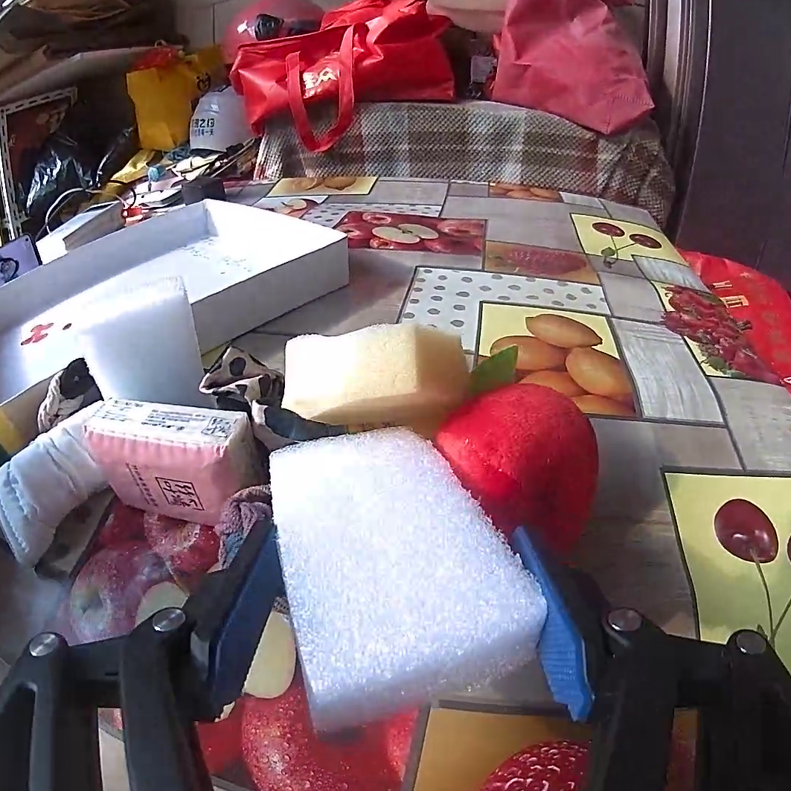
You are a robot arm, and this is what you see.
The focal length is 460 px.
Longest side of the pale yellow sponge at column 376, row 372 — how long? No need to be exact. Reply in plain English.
Roughly 64 mm.
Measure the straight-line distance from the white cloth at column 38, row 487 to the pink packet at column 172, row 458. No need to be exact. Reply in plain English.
I'd say 78 mm.
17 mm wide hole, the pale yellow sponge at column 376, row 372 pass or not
No
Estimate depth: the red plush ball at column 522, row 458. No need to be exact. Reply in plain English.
Roughly 139 mm.
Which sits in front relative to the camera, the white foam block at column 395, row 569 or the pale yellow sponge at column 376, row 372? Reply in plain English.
The white foam block is nearer.
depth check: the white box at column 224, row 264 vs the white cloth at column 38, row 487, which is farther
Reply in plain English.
I think the white box.
